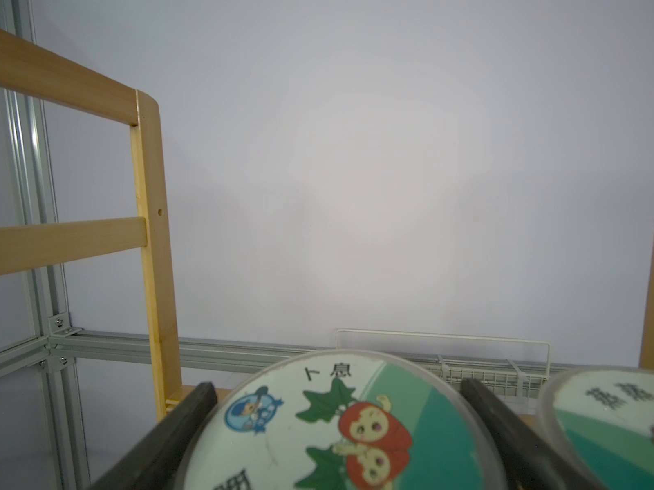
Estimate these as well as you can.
Prompt: How far would the fingers have to move in a straight line to touch the lid at (x=340, y=419)?
Response: The fingertips are 1.7 cm from the lid at (x=340, y=419).

